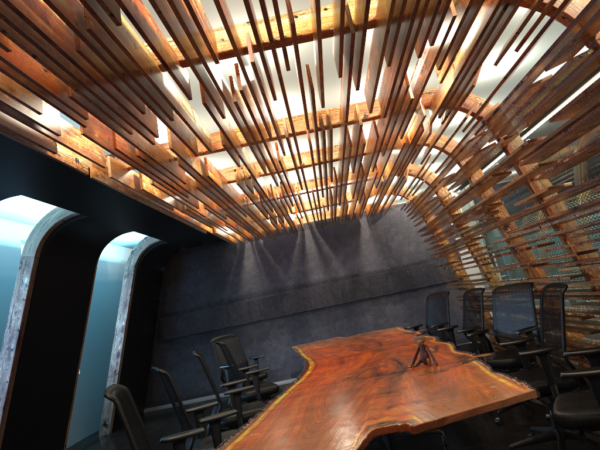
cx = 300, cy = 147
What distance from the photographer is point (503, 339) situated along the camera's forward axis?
18.3ft

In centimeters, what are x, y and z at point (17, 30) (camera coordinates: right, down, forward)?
(-129, -54, 235)

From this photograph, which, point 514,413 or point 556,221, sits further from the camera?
point 514,413

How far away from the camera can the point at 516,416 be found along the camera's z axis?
202 inches

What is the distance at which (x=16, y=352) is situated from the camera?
19.9 feet

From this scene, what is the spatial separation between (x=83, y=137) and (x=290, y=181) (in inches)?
126

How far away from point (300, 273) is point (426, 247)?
2.73 meters

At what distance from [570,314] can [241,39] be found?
13.4ft

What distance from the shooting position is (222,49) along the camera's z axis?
10.8ft

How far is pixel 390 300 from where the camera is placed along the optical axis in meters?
10.7

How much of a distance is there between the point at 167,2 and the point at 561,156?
5.38m

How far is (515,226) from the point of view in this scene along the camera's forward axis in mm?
6086

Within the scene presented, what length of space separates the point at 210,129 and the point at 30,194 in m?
1.96

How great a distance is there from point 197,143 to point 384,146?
205 cm

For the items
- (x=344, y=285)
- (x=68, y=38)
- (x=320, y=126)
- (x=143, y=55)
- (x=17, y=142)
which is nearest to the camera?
(x=68, y=38)

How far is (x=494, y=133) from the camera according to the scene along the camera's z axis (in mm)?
4645

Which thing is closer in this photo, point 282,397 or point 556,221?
point 282,397

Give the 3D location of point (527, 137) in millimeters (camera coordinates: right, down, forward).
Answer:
(3141, -137, 7109)

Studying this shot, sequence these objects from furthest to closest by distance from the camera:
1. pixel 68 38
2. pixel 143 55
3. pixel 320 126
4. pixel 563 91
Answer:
pixel 320 126 > pixel 563 91 > pixel 143 55 > pixel 68 38

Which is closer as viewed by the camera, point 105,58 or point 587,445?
point 105,58

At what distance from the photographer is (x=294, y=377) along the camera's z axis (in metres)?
10.4

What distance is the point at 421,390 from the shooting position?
324 cm

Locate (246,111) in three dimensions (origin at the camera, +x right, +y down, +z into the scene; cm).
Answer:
(-44, -30, 421)
